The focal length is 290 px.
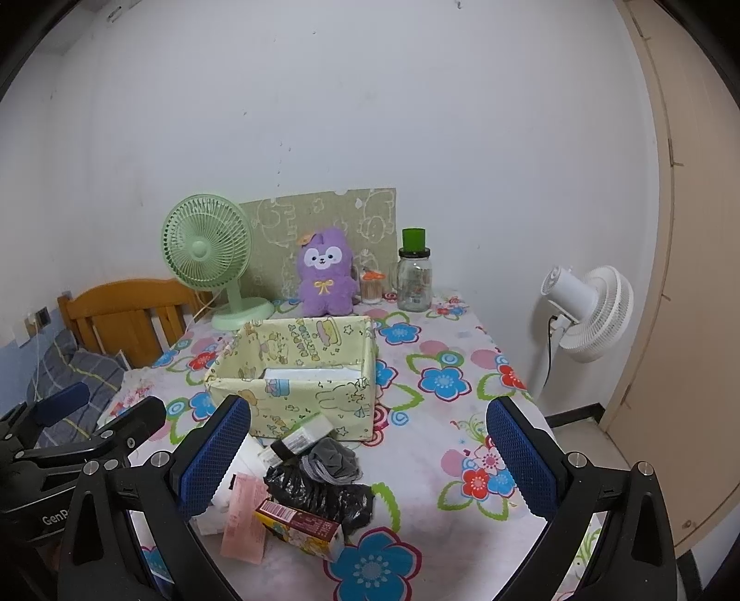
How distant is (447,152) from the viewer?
62.7cm

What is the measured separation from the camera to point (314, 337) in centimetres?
42.2

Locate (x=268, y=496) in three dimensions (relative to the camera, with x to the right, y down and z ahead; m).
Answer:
(-0.098, 0.178, 0.229)

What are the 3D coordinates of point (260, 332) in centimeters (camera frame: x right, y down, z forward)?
(-16.8, 2.5, 42.4)

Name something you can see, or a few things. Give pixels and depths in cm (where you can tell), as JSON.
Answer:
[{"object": "white floor fan", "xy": [585, 310], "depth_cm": 59.4}, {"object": "yellow cartoon-print box", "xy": [296, 375]}, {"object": "purple plush", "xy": [326, 273], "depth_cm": 64.1}, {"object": "grey cloth", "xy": [331, 460], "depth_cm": 24.6}, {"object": "black crumpled bag", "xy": [319, 493], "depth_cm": 23.0}]

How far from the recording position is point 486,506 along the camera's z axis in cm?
22.1

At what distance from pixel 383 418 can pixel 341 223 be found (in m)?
0.52

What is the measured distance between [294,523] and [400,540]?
0.330 feet

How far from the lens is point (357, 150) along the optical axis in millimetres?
627

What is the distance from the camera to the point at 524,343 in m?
0.86

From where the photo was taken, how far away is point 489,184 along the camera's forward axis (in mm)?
659

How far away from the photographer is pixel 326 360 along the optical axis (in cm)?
43.5

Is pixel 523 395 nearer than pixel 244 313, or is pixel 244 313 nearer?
pixel 523 395

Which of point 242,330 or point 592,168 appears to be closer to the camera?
point 242,330

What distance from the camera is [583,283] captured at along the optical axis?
1.972ft

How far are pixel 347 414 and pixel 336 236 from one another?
0.50 m

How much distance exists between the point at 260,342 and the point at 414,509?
0.33 m

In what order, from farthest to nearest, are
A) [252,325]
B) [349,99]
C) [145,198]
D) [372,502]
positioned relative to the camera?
[145,198], [349,99], [252,325], [372,502]
